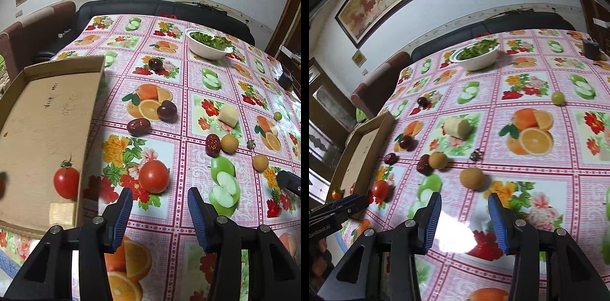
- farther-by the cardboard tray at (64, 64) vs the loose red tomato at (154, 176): 3.5 inches
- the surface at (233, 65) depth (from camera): 14.2 inches
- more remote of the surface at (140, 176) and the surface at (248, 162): the surface at (248, 162)
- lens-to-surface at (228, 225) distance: 2.6 inches
